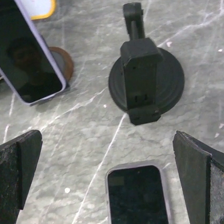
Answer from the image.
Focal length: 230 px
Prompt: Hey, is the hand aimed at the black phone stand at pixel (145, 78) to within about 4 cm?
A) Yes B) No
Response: A

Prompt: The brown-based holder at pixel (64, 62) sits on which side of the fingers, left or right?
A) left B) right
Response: A

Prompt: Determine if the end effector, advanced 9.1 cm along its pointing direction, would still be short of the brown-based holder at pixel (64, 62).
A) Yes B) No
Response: A

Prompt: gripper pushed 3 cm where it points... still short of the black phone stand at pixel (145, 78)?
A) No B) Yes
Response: B

